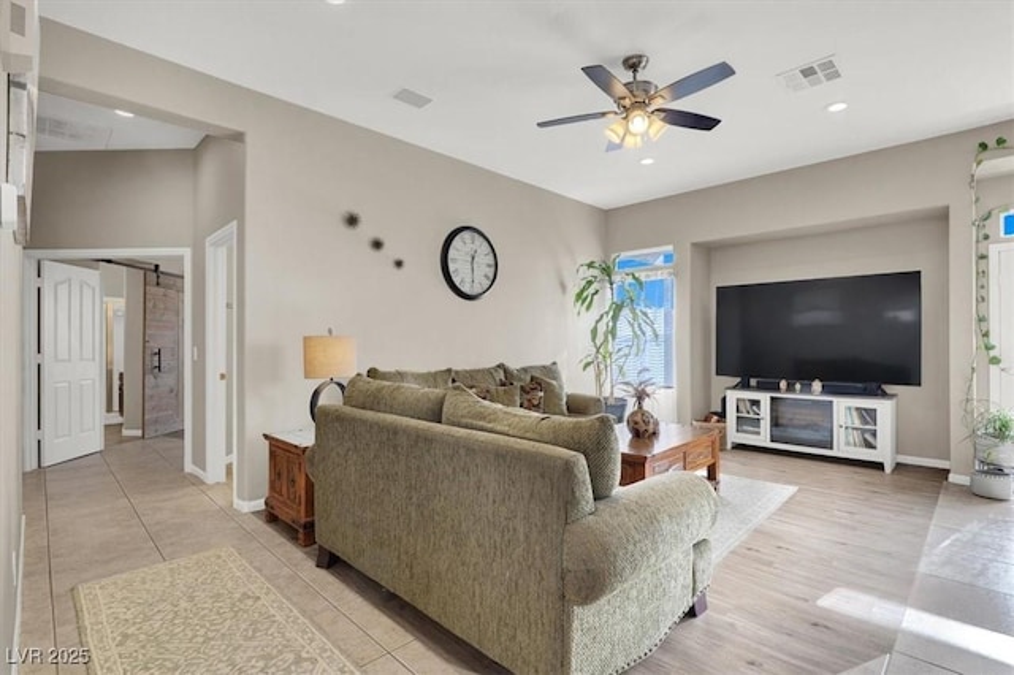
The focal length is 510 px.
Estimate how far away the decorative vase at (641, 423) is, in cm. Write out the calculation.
Opposite edges: (626, 423), (659, 423)
Actual size ≈ 24.3 cm
Size in the image = 659 - 626 = 33 px
Distance from the camera = focal length × actual size / size in the image = 510 × 24.3 / 33 = 375.5 cm
